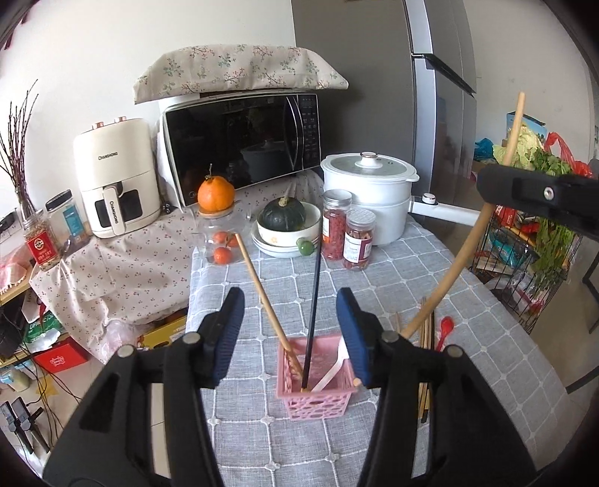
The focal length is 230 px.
Operator: Flicking between left and right images of a stereo camera here, which would appear to jump less: the squash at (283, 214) or the long handle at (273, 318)?
Robot: the squash
Operator: Would the squash have a bigger row number than the long handle in an image array where row 0 is the top?
Robot: no
Operator: If paint floods the photo upward from the bottom, does the long handle stay clear of it longer than the squash?
Robot: no
Operator: Would the long handle take up less of the picture if it were relocated to the squash's position?
Robot: yes
